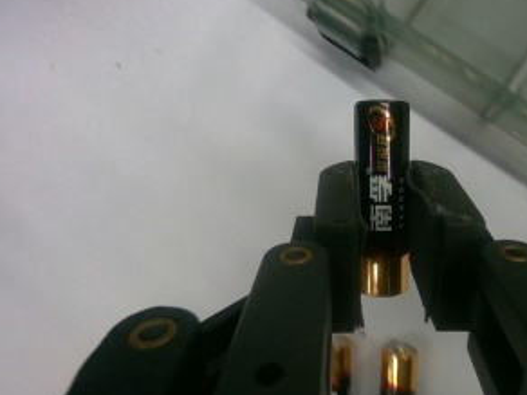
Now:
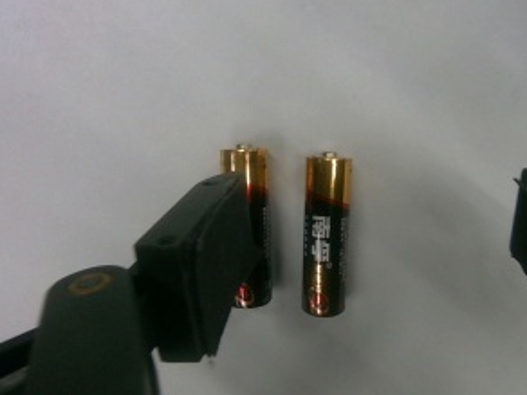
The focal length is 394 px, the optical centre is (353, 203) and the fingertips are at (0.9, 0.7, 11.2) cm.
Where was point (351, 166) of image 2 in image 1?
[417, 359]
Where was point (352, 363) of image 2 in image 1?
out of view
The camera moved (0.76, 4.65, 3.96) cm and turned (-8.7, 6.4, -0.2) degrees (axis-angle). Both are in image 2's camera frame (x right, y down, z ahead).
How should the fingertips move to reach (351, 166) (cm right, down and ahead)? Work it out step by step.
Same point in image 1: (417, 359)
Lens distortion: small
Without the rotation = (417, 359) rotated by (8.7, -6.4, 0.2) degrees = (370, 292)
Shift in y = 292 - 166 = 126 px
Pixels from centre = 292 - 203 = 89 px
Depth = (focal length · move down - pixels from centre · move ahead) / shift = (394 · 4.65 - 89 · 3.96) / 126 = (1832.1 - 352.44) / 126 = 1479.66 / 126 = 11.7 cm
Right of the camera = (x - centre x) · depth / focal length = (351 - 353) · 11.7 / 394 = -0.1 cm
Down from the camera = (y - centre y) · depth / focal length = (166 - 203) · 11.7 / 394 = -1.1 cm
From the fingertips = (right, down, depth) - fingertips = (-0.1, -1.1, 11.7) - (0.9, 0.7, 11.2) = (-1.0, -1.8, 0.5) cm
Would the fingertips close on that exact spot? maybe
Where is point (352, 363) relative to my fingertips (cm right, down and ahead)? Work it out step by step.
Same point in image 1: out of view, so can't triangulate
Estimated depth ≈ 13.7 cm
Right of the camera = (x - centre x) · depth / focal length = (352 - 353) · 13.7 / 394 = 0.0 cm
Down from the camera = (y - centre y) · depth / focal length = (363 - 203) · 13.7 / 394 = 5.6 cm
From the fingertips = (right, down, depth) - fingertips = (0.0, 5.6, 13.7) - (0.9, 0.7, 11.2) = (-0.9, 4.9, 2.5) cm
Would the fingertips close on that exact spot? no
